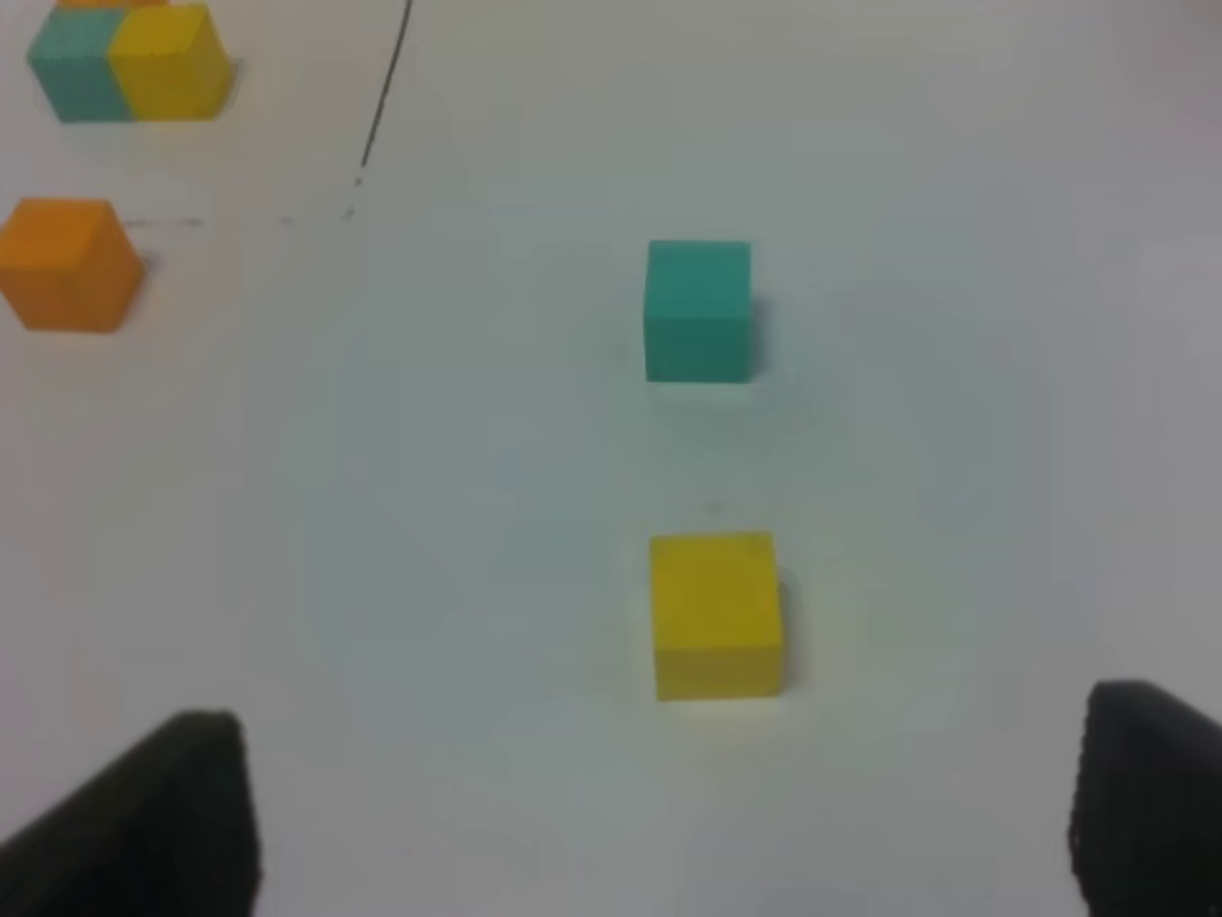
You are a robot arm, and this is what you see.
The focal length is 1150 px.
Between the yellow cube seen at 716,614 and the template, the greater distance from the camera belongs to the template.
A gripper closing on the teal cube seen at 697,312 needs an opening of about 1.6 in.
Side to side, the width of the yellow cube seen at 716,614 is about 1.6 in.
